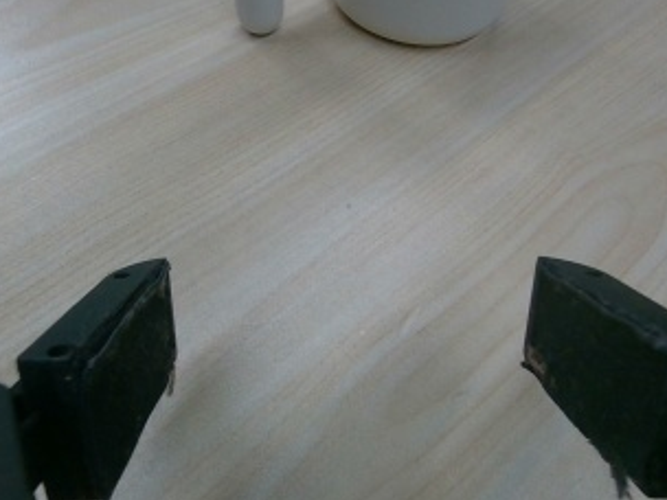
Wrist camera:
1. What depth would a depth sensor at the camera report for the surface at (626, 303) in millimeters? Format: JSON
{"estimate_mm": 75}
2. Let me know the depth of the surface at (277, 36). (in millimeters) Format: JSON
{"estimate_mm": 179}
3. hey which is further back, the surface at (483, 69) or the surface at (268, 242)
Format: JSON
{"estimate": "surface at (483, 69)"}
